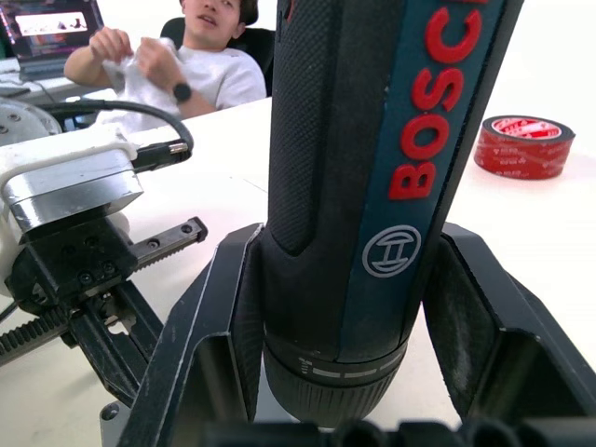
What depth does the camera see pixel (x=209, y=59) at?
Approximately 38.2 inches.
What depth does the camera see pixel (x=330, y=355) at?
Approximately 3.1 inches.
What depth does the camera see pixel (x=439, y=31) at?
Approximately 2.0 inches.
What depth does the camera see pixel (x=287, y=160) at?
Approximately 2.6 inches.
